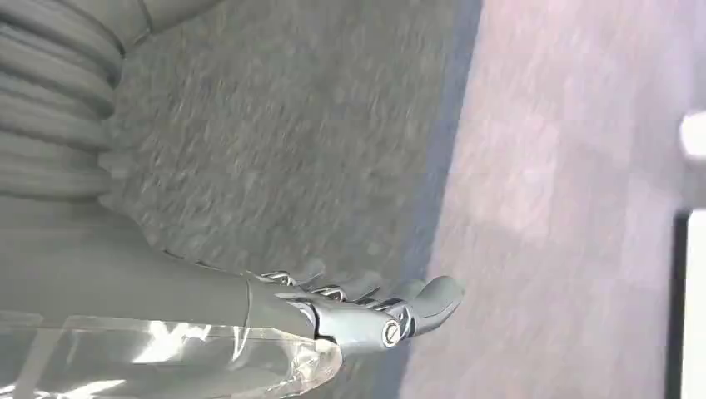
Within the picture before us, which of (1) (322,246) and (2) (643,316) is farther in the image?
(2) (643,316)

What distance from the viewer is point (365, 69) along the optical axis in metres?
1.142

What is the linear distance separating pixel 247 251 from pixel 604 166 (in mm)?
1593

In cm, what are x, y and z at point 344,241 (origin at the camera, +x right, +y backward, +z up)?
(-2.7, -104.0, -11.4)

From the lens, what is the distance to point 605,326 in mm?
1482

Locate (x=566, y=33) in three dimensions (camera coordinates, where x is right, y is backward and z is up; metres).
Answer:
(0.969, -1.623, 0.768)

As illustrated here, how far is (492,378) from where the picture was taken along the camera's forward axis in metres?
1.206

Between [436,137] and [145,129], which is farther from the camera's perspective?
[436,137]

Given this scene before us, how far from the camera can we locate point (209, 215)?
89.8cm

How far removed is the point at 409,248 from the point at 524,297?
1.734 ft

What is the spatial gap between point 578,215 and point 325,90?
1171 millimetres

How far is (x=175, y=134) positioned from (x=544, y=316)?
1.377 meters

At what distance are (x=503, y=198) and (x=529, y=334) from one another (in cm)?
50.4

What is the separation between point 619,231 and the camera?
5.244ft

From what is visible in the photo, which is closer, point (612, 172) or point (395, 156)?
point (395, 156)

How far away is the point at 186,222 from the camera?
875 millimetres

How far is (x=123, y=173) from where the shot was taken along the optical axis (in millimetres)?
831

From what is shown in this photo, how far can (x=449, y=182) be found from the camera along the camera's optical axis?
4.034ft

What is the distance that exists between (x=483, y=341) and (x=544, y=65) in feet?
3.816

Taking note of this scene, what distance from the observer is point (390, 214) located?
111.5cm

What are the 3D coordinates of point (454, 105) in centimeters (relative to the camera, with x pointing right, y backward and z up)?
(36.2, -128.4, 34.4)
